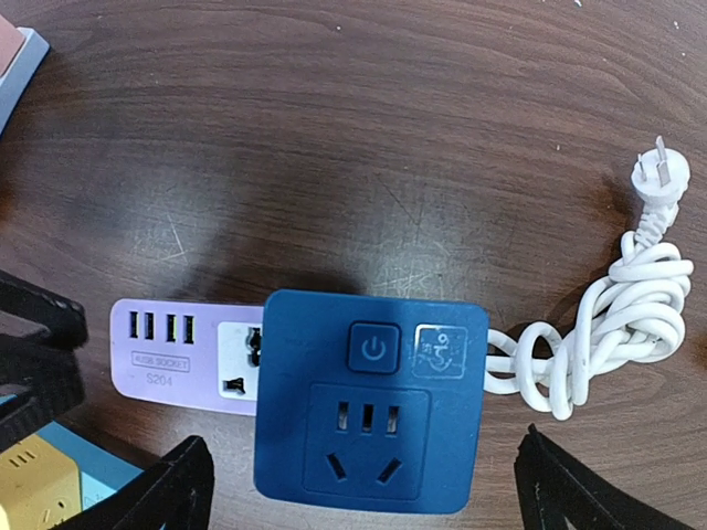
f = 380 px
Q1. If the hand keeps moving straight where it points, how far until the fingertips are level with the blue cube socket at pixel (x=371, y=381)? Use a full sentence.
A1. Counting only the direction the gripper points, the blue cube socket at pixel (x=371, y=381) is ahead of the jaw tips by 1 cm.

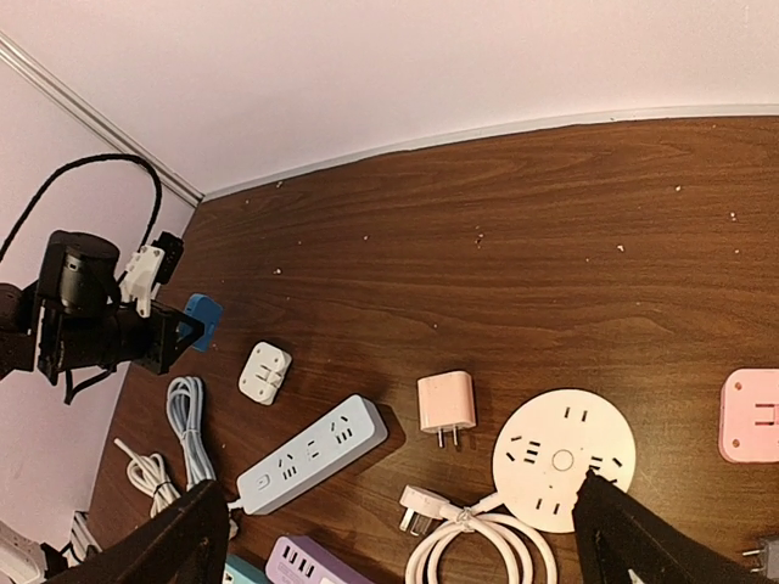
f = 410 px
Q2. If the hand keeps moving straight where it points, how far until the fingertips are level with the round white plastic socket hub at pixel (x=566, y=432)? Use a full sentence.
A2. Counting only the direction the gripper points, the round white plastic socket hub at pixel (x=566, y=432) is ahead of the jaw tips by 13 cm.

